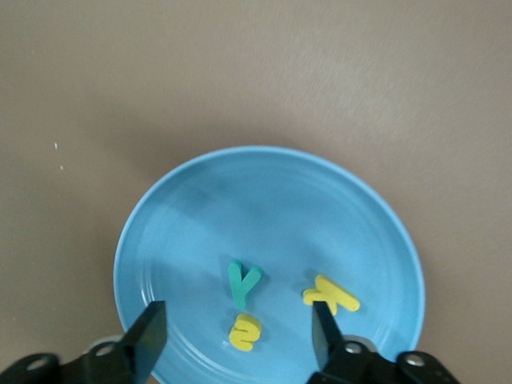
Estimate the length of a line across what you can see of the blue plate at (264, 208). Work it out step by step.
Actual size ≈ 19.1 cm
Opposite edges: (114, 265), (420, 265)
Size in the image = 420 - 114 = 306 px
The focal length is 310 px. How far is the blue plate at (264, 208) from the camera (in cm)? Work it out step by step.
Depth = focal length * actual size / size in the image = 310 * 19.1 / 306 = 19.3 cm
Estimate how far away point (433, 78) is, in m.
0.180
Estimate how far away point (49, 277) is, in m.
0.245
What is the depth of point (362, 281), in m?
0.205
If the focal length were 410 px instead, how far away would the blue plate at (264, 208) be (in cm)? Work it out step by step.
Depth = focal length * actual size / size in the image = 410 * 19.1 / 306 = 25.6 cm
